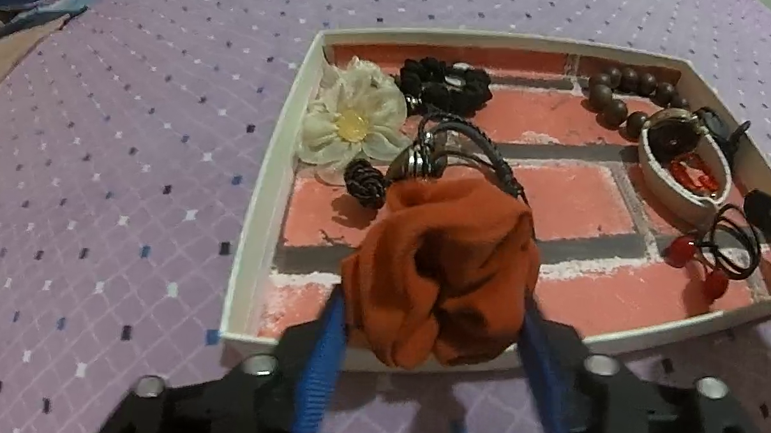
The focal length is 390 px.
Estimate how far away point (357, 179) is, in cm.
19.3
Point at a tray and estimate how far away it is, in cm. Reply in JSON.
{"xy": [602, 230], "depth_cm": 20.3}
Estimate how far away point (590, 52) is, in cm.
29.8
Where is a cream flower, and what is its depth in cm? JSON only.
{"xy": [354, 118], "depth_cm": 22.2}
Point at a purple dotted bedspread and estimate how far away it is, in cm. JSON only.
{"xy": [99, 126], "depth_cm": 25.6}
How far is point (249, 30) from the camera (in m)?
0.364
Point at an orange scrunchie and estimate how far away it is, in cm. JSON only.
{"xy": [439, 279], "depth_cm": 10.7}
